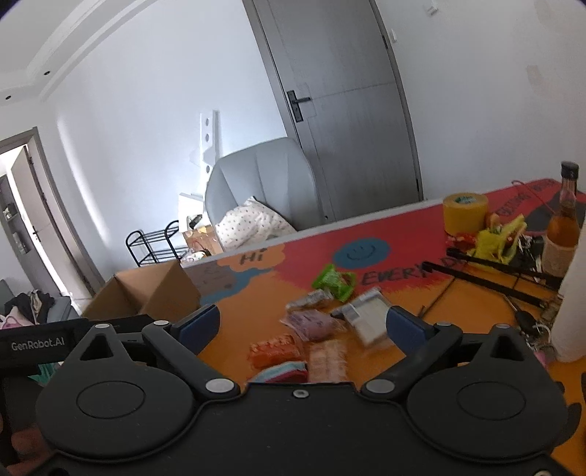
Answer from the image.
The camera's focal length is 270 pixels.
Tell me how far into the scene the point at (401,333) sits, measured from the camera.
10.7 centimeters
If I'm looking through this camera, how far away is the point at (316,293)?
34.6 centimeters
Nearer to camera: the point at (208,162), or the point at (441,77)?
The point at (441,77)
